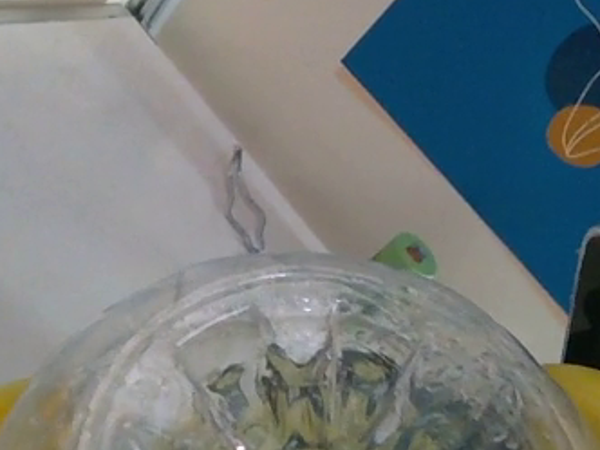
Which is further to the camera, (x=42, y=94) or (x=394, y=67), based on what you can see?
(x=394, y=67)

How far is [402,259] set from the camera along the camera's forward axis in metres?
0.643

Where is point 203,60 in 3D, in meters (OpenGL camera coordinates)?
(-0.120, 0.204, -0.866)

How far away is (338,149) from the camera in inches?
31.63

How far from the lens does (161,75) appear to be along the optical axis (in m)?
0.775

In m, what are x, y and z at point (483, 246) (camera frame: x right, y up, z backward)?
(0.191, -0.021, -0.751)

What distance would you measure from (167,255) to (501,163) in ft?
1.131

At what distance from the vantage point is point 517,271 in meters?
0.740

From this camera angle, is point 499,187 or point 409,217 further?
point 409,217

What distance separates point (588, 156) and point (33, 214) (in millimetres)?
501

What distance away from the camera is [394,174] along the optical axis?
77.9cm

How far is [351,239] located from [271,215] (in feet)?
0.409

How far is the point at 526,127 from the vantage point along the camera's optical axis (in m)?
0.696

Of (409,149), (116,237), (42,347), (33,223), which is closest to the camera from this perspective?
(42,347)

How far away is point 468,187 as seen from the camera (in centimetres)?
74.1

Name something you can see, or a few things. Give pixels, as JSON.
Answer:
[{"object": "clear bottle", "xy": [299, 407]}]

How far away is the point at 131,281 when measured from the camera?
57.4cm

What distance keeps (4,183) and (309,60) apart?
374 millimetres
